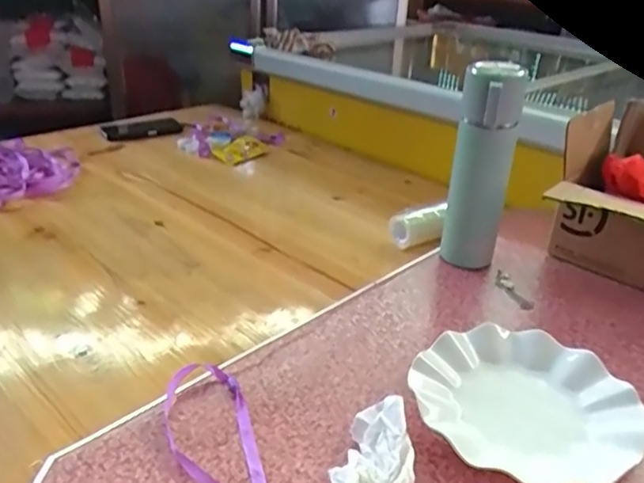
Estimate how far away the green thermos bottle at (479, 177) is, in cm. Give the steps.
Endpoints: (500, 61), (462, 268)
Physical span ≈ 25.2 cm
Span in pixels = √((500 - 462)² + (268 - 61)²) = 210 px
Focal length ≈ 570 px
Distance from the camera = focal length · physical span / span in pixels = 570 · 25.2 / 210 = 68.4 cm
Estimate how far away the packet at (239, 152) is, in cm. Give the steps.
Endpoints: (216, 158), (261, 142)
Physical span ≈ 8.9 cm
Span in pixels = √((261 - 216)² + (158 - 142)²) = 48 px
Distance from the camera = focal length · physical span / span in pixels = 570 · 8.9 / 48 = 105.7 cm
